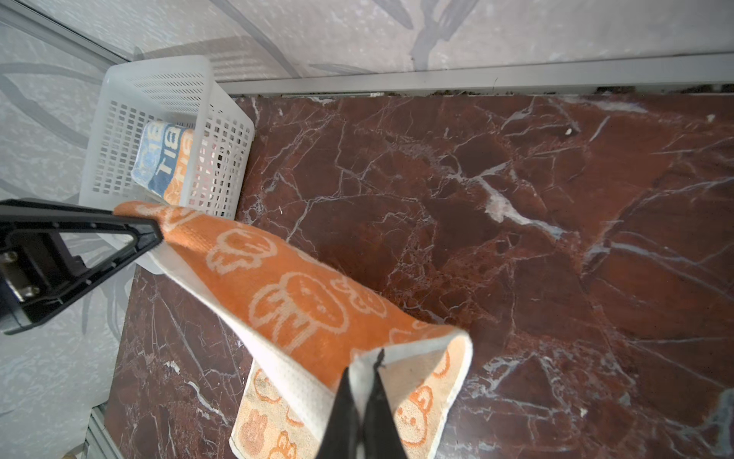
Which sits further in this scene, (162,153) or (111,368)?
(111,368)

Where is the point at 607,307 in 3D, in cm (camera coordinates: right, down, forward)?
(19.7, 5.6, 20.3)

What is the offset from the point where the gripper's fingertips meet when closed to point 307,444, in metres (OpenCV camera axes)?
(-0.063, 0.201, 0.231)

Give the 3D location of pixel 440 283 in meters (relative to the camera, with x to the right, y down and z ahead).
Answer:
(0.085, 0.050, 0.264)

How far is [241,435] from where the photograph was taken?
1.226 feet

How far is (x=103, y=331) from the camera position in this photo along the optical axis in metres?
0.605

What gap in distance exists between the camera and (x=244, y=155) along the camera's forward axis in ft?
1.310

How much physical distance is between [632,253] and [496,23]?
0.690ft

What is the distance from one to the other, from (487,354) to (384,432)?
21.7 centimetres

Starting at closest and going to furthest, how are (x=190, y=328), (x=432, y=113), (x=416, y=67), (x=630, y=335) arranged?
(x=630, y=335) → (x=432, y=113) → (x=416, y=67) → (x=190, y=328)

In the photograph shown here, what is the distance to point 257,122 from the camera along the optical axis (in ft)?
1.370

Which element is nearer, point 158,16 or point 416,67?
point 416,67

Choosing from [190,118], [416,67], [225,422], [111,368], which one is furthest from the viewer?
[111,368]

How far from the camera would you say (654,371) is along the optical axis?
18.8cm

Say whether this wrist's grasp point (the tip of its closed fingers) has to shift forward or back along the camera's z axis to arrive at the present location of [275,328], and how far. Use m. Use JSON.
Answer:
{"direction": "forward", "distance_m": 0.031}

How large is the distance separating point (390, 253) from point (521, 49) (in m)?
0.227

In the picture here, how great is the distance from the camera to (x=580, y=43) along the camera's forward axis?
8.88 inches

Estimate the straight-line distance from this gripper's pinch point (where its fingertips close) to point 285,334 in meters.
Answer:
0.044

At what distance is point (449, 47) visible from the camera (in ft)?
0.885

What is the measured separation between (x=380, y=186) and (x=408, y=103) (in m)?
0.093

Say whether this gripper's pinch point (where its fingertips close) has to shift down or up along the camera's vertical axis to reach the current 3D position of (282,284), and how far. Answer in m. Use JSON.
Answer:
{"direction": "up", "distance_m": 0.022}

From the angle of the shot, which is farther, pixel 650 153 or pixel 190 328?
pixel 190 328

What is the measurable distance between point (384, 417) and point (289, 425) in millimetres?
348

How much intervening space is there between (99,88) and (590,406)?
33.87 inches

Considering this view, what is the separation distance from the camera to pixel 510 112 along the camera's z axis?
24.6 centimetres

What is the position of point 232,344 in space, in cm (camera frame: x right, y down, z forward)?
(-19.6, 16.6, 40.4)

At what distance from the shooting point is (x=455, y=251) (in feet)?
0.851
